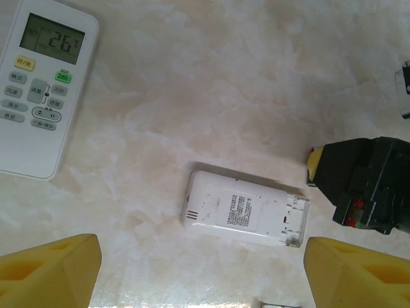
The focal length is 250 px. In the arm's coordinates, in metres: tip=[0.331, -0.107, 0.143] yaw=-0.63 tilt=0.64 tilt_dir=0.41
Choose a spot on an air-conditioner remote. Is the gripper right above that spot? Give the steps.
Air-conditioner remote: pixel (45, 83)
Going straight down, the gripper lands at: (149, 207)
Offset right in the image ~ -0.080 m
Offset up in the image ~ 0.093 m
Image right, in the arm's axes = (cos(yaw), sin(yaw)) = (cos(-0.63), sin(-0.63)) = (0.808, -0.589)
Image up, in the arm's axes = (-sin(yaw), cos(yaw)) = (0.589, 0.808)
Move = offset right * image right + offset up * image up = -0.080 * (0.808, -0.589) + 0.093 * (0.589, 0.808) = (-0.010, 0.122) m
Goal = tip + move = (0.331, -0.107) + (-0.010, 0.122) = (0.321, 0.015) m
Length of the move = sqrt((-0.010)**2 + 0.122**2) = 0.122 m
Lined up (within 0.02 m)? 0.122 >= 0.02, so no
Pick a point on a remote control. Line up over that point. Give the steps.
Remote control: pixel (246, 208)
Going straight down, the gripper lands at: (149, 207)
Offset right in the image ~ 0.084 m
Offset up in the image ~ -0.001 m
Image right, in the arm's axes = (cos(yaw), sin(yaw)) = (cos(-0.63), sin(-0.63)) = (0.808, -0.589)
Image up, in the arm's axes = (-sin(yaw), cos(yaw)) = (0.589, 0.808)
Move = offset right * image right + offset up * image up = 0.084 * (0.808, -0.589) + (-0.001) * (0.589, 0.808) = (0.067, -0.050) m
Goal = tip + move = (0.331, -0.107) + (0.067, -0.050) = (0.398, -0.157) m
Length of the move = sqrt(0.067**2 + (-0.050)**2) = 0.084 m
Lined up before the move (within 0.02 m)? 0.084 >= 0.02, so no
